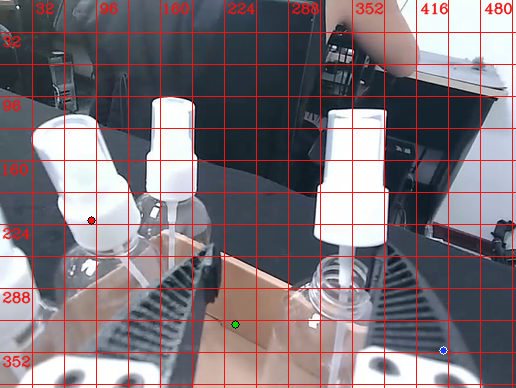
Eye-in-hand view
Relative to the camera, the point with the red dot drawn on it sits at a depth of 11.7 centimetres.
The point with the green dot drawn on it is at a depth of 21.9 centimetres.
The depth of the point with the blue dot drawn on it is 7.9 centimetres.
